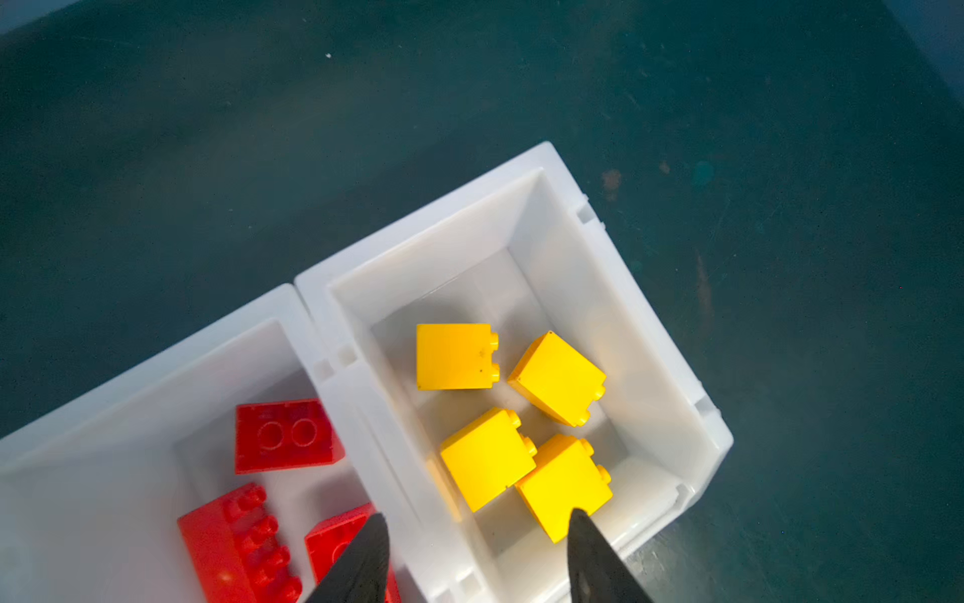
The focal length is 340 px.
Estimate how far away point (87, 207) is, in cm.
20.3
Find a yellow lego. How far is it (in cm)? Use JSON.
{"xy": [487, 455], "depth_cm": 17.0}
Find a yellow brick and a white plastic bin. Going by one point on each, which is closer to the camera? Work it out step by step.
Yellow brick: pixel (453, 348), depth ≈ 17.3 cm
White plastic bin: pixel (503, 256), depth ≈ 21.5 cm
Compare the depths: 17.3 < 21.5
Closer to the camera: yellow brick
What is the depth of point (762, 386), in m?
0.218
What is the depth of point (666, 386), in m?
0.146
